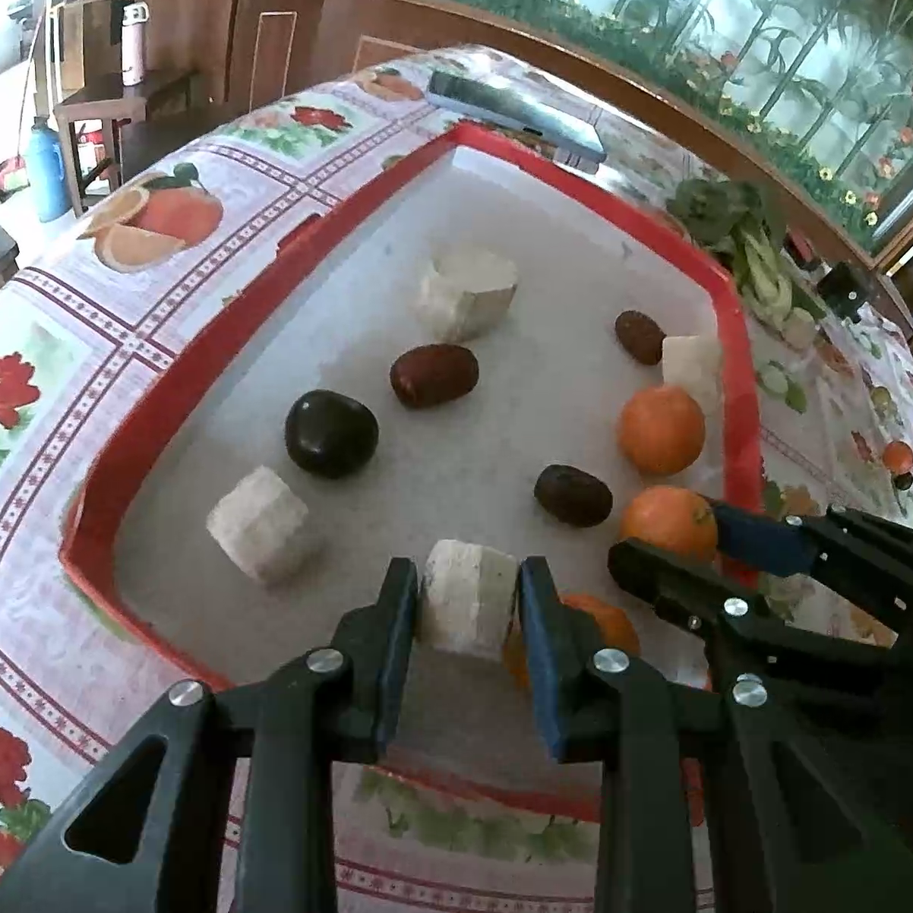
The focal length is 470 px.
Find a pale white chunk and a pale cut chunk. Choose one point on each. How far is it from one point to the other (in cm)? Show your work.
Pale white chunk: at (465, 614), depth ~ 10.4 cm
Pale cut chunk: at (465, 295), depth ~ 16.1 cm
Gap across the image ~ 9.4 cm
Depth gap = 16.1 - 10.4 = 5.7 cm
Distance = sqrt(gap across the image**2 + depth gap**2) = sqrt(9.4**2 + 5.7**2) = 11.0 cm
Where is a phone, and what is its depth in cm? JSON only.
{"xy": [465, 96], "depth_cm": 30.4}
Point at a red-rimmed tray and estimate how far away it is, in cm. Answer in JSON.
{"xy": [132, 450], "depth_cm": 10.5}
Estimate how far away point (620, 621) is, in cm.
12.0
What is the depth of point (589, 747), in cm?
6.2
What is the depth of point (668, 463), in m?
0.167
